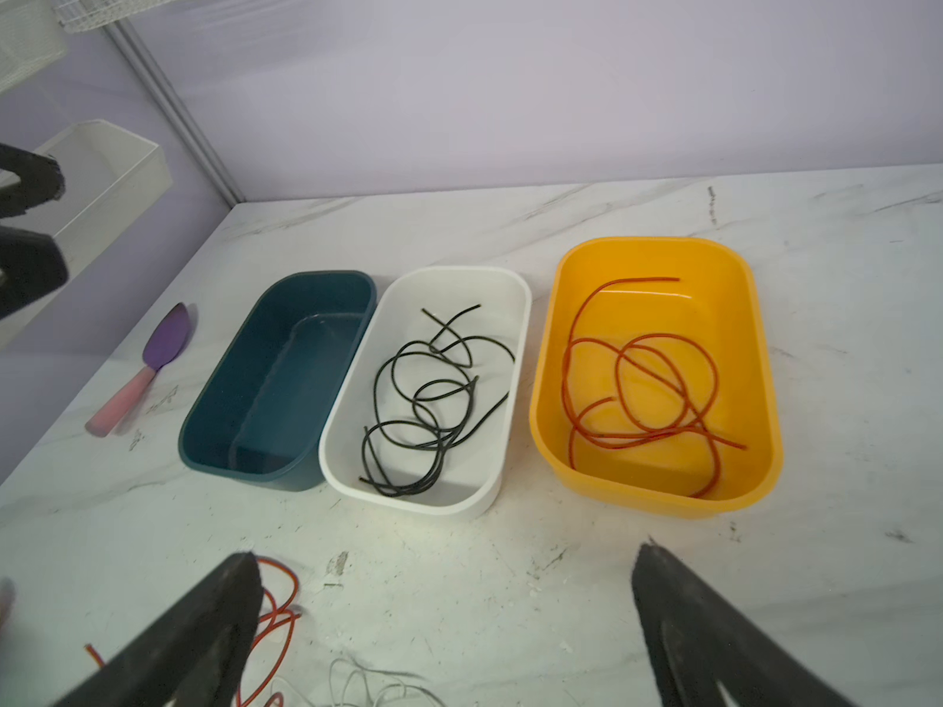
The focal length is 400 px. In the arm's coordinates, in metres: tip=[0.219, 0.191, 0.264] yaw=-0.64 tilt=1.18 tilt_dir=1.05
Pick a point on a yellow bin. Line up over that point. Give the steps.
Yellow bin: pixel (741, 380)
Where the gripper would land: (537, 654)
Gap right in the picture ~ 0.192 m
Gap up in the picture ~ 0.161 m
Picture right, in the arm's axes = (cos(yaw), sin(yaw)) = (cos(-0.64), sin(-0.64)) = (0.802, -0.597)
Picture up, in the arm's axes = (-sin(yaw), cos(yaw)) = (0.597, 0.802)
Move = gap right * picture right + gap up * picture up = 0.192 * (0.802, -0.597) + 0.161 * (0.597, 0.802) = (0.250, 0.014) m
Goal = tip + move = (0.219, 0.191) + (0.250, 0.014) = (0.469, 0.205) m
Distance to move = sqrt(0.250**2 + 0.014**2) = 0.250 m
Already lined up (within 0.02 m)? 0.250 >= 0.02, so no
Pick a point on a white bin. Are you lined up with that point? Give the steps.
White bin: pixel (467, 458)
Where the gripper would land: (537, 654)
Gap right in the picture ~ -0.042 m
Gap up in the picture ~ 0.140 m
Picture right, in the arm's axes = (cos(yaw), sin(yaw)) = (cos(-0.64), sin(-0.64)) = (0.802, -0.597)
Picture up, in the arm's axes = (-sin(yaw), cos(yaw)) = (0.597, 0.802)
Move = gap right * picture right + gap up * picture up = -0.042 * (0.802, -0.597) + 0.140 * (0.597, 0.802) = (0.050, 0.137) m
Goal = tip + move = (0.219, 0.191) + (0.050, 0.137) = (0.269, 0.328) m
Distance to move = sqrt(0.050**2 + 0.137**2) = 0.146 m
Lined up (within 0.02 m)? 0.146 >= 0.02, so no
